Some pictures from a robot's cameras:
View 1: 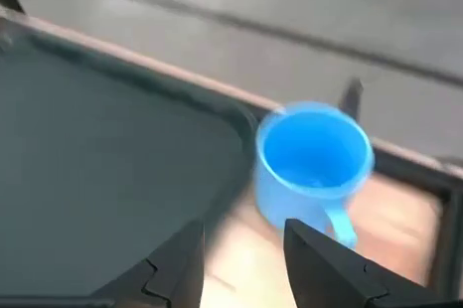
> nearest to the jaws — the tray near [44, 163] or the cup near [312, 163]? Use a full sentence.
Between the cup near [312, 163] and the tray near [44, 163], the end-of-arm tool is nearest to the cup.
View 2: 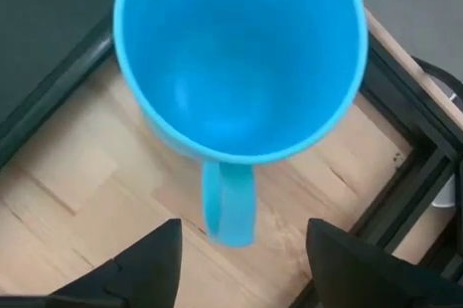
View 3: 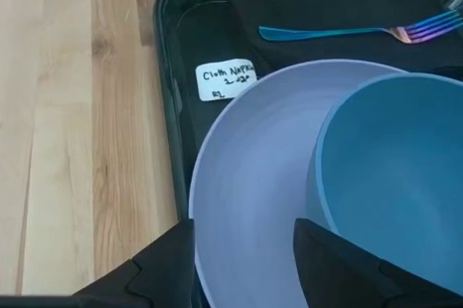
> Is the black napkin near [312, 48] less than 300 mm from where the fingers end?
yes
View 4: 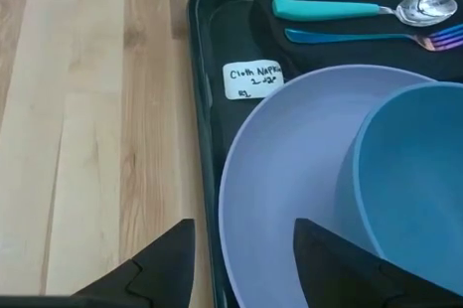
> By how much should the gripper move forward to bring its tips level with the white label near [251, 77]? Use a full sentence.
The axial distance from the jaws to the white label near [251, 77] is 186 mm.
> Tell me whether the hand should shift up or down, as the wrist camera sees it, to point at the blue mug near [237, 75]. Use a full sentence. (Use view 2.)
The gripper, to aim squarely at the blue mug near [237, 75], must move in the image up.
